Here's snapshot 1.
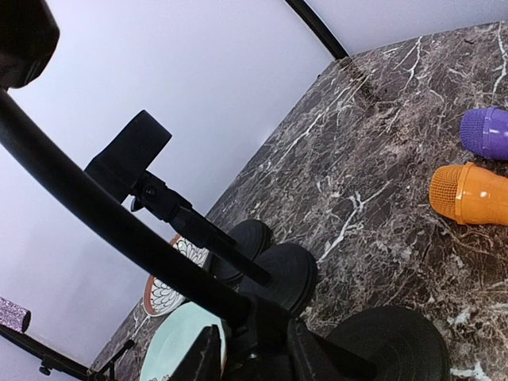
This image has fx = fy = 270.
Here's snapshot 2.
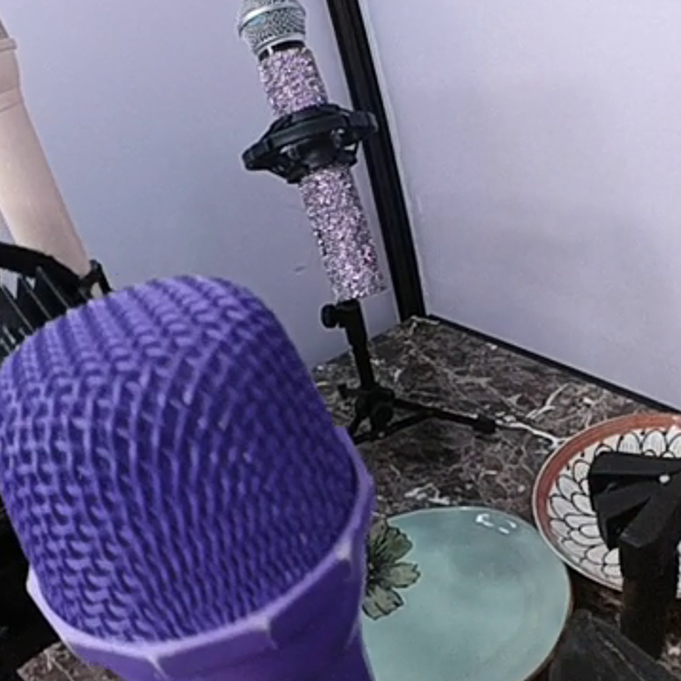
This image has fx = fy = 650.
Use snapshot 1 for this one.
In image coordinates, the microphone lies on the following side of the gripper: right.
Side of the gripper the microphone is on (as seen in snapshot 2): left
